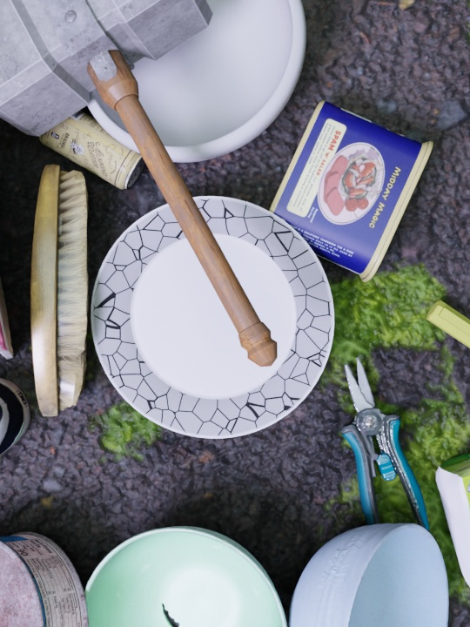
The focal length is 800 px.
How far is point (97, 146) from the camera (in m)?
0.62
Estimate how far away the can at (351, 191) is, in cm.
62.3
